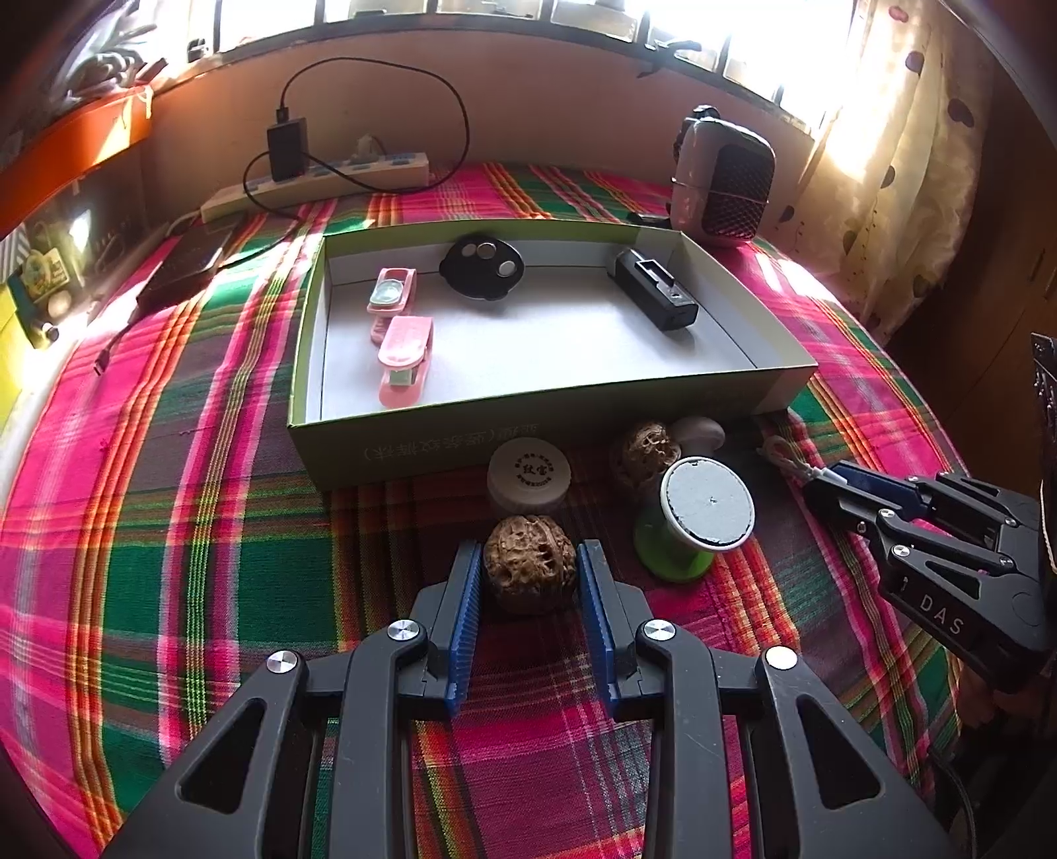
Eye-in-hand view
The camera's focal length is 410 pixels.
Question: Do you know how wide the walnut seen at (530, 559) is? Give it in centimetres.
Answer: Maybe 2.5 cm.

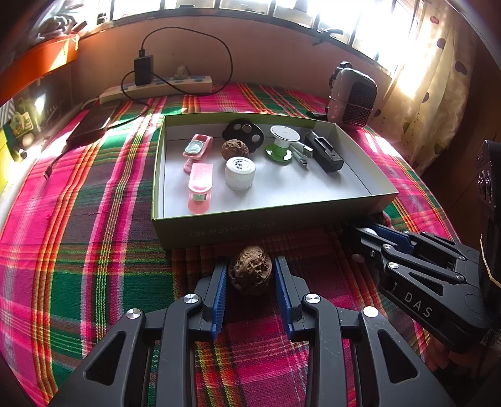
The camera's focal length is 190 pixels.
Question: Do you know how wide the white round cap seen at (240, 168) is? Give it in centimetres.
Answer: Maybe 2.6 cm.

